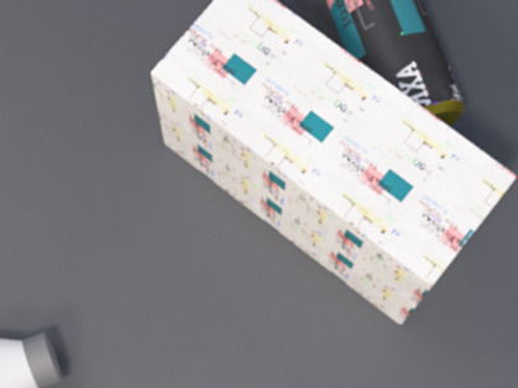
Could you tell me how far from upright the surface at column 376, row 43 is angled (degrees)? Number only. 57
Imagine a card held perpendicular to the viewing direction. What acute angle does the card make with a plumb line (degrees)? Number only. 74
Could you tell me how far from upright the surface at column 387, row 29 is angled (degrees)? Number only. 77
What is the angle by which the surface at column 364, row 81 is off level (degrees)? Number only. 0
